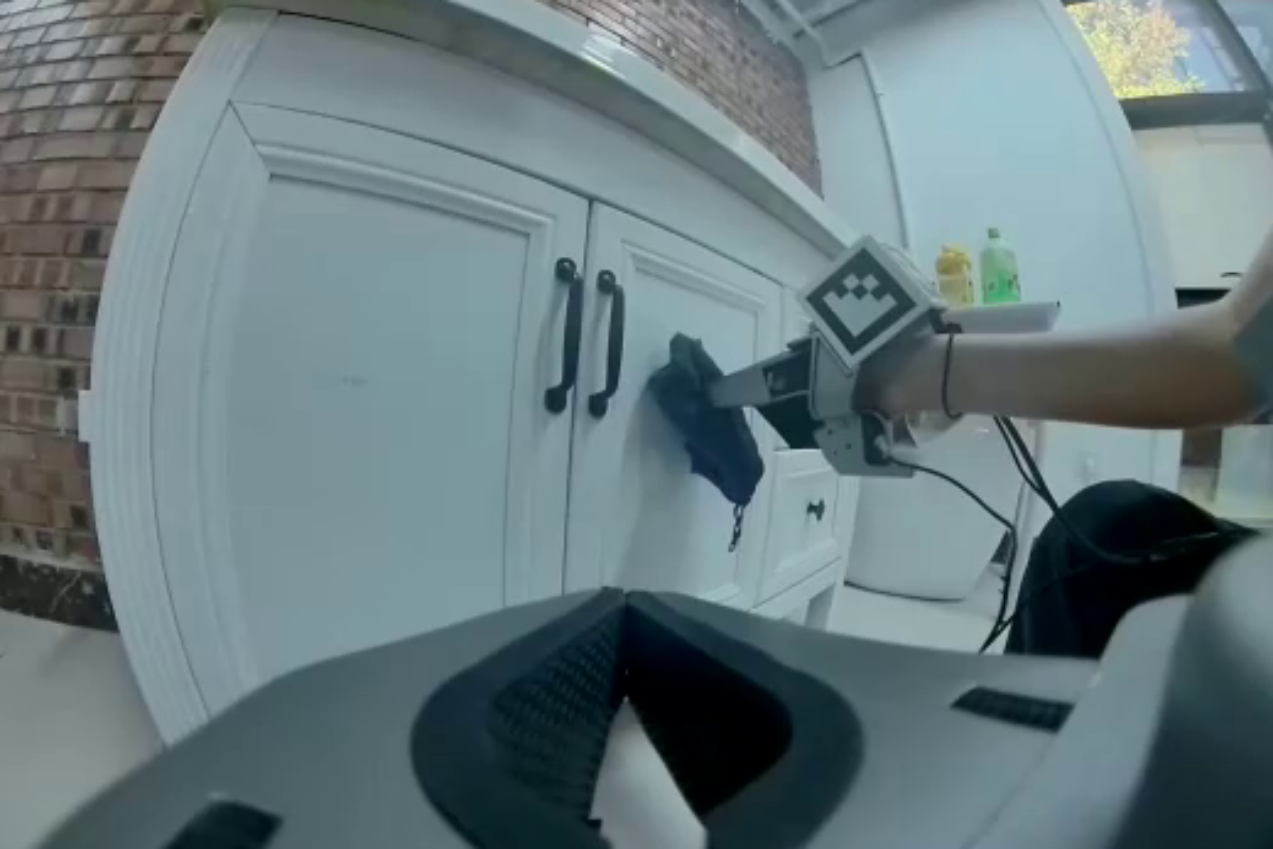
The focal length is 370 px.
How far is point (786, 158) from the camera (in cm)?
142.3
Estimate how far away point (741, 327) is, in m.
0.435
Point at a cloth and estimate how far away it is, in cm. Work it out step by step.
Pixel: (705, 428)
Edges: (670, 354), (750, 501)
Size in the image = sqrt((750 - 670)^2 + (501 - 354)^2) = 167 px
Physical size: about 15.9 cm
Distance from the camera = focal length * physical size / size in the image = 370 * 15.9 / 167 = 35.2 cm
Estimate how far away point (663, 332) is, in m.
0.363
